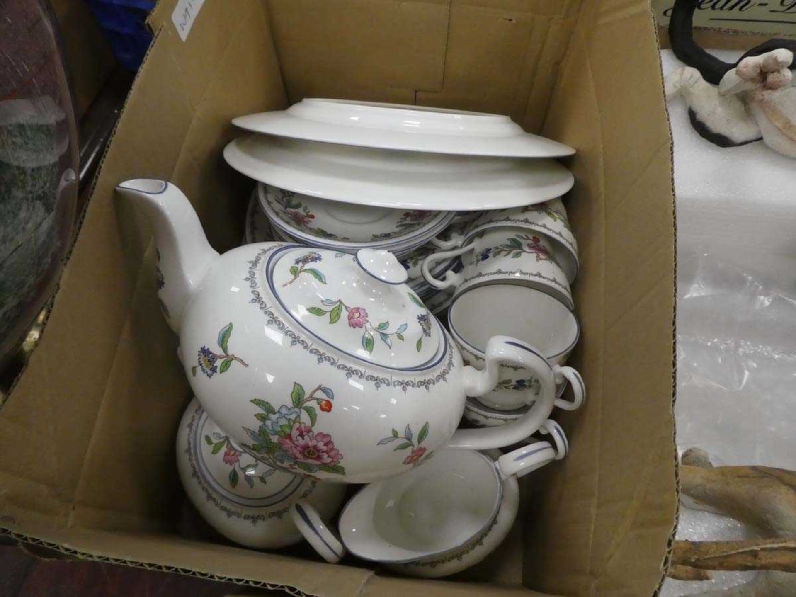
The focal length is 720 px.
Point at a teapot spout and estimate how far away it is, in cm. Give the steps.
Location: (172, 242)
Opposite edges: (156, 180), (178, 333)
Size in pixels = √((178 - 156)² + (333 - 180)²) = 155 px
Real size ≈ 7.9 cm
Distance from the camera = focal length · real size / size in pixels = 720 · 7.9 / 155 = 36.7 cm
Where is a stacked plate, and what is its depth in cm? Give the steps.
Location: (388, 178)
Opposite edges: (229, 163), (572, 180)
Size in pixels = √((572 - 229)² + (180 - 163)²) = 343 px
Real size ≈ 21.6 cm
Distance from the camera = focal length · real size / size in pixels = 720 · 21.6 / 343 = 45.3 cm
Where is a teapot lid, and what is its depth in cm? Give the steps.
Location: (357, 304)
Opposite edges: (275, 263), (438, 347)
Size in pixels = √((438 - 275)² + (347 - 263)²) = 183 px
Real size ≈ 9.0 cm
Distance from the camera = focal length · real size / size in pixels = 720 · 9.0 / 183 = 35.4 cm
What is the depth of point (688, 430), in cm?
55.4
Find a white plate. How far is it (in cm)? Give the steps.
Location: (398, 175)
Opposite edges: (224, 156), (567, 189)
Size in pixels = √((567 - 224)² + (189 - 156)²) = 345 px
Real size ≈ 21.5 cm
Distance from the camera = focal length · real size / size in pixels = 720 · 21.5 / 345 = 44.9 cm
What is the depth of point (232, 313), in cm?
34.5
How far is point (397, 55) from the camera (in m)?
0.554
